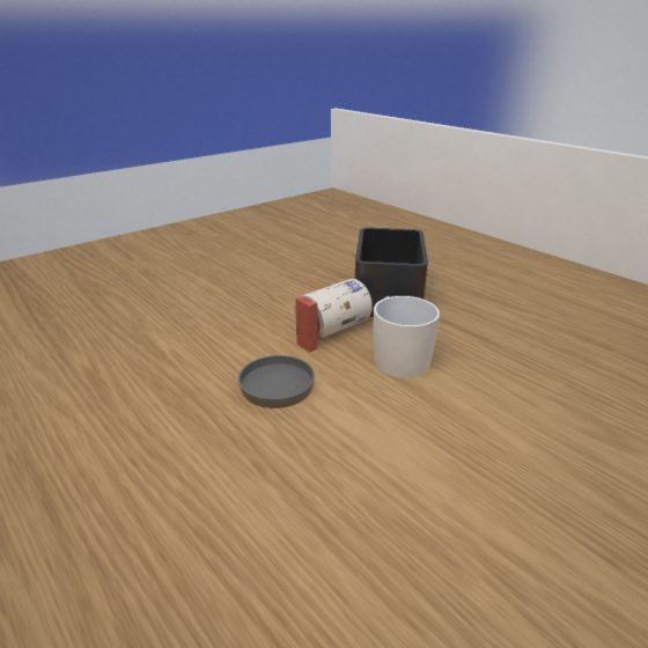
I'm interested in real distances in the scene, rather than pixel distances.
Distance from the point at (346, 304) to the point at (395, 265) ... 10.9 centimetres
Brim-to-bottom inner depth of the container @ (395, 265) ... 9.2 centimetres
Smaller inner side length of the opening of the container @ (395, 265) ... 10.6 centimetres
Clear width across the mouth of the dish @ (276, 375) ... 10.0 centimetres
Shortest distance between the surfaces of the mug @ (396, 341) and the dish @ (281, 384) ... 9.6 centimetres
